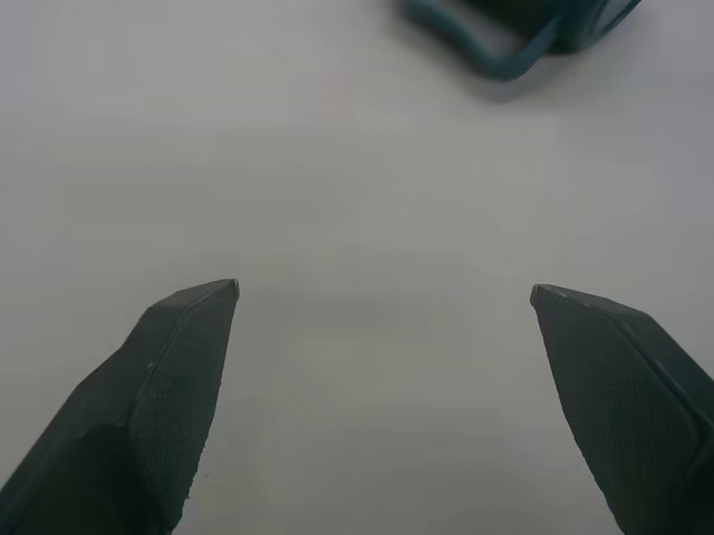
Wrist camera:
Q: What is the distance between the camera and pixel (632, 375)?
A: 6.7 cm or so.
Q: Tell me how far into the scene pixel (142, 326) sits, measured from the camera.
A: 7.0 cm, roughly.
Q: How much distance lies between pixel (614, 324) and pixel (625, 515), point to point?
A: Roughly 2.9 cm in a straight line.
